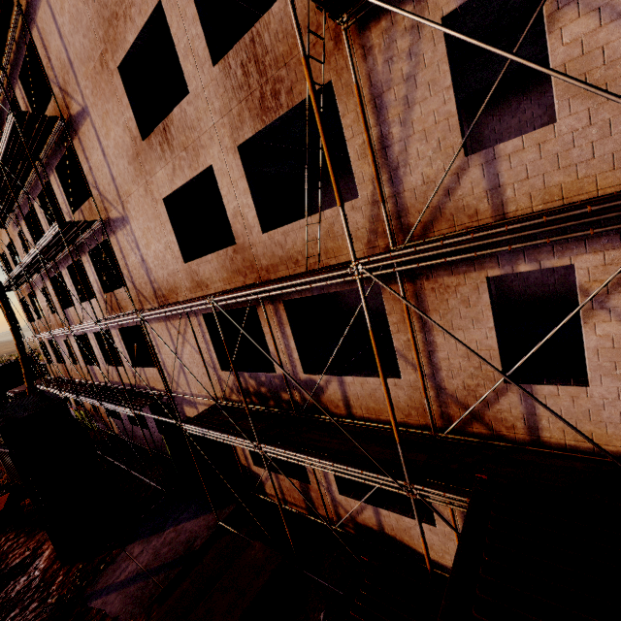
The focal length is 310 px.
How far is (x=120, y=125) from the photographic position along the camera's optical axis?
10.4 metres

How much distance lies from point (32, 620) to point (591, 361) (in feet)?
54.6

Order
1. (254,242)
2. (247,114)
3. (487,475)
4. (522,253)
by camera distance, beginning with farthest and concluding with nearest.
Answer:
(254,242)
(247,114)
(522,253)
(487,475)

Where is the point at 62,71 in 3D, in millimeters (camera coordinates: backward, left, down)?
(-11539, 9213, -8889)

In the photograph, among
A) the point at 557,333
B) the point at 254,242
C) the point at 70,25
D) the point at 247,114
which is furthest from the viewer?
the point at 70,25

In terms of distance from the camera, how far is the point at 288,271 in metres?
7.94

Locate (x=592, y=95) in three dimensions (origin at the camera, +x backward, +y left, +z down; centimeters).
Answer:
(-399, -362, -276)

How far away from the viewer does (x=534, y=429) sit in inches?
221

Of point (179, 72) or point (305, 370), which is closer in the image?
point (305, 370)

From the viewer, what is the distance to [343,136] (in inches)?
415

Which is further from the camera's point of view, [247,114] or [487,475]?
[247,114]

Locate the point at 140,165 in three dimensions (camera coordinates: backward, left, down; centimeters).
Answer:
(-1041, 571, -487)

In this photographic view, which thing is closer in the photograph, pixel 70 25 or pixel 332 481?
pixel 332 481

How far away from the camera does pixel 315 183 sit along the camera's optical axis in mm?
15766

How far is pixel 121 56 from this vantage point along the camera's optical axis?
9.27m

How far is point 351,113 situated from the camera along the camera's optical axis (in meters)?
5.83

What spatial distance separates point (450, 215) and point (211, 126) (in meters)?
6.45

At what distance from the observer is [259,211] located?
809 cm

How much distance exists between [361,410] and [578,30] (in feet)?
24.8

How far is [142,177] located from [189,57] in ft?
14.1

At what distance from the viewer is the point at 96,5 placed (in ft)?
30.3

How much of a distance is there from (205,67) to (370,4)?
4.38 meters

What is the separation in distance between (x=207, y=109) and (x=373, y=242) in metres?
5.63
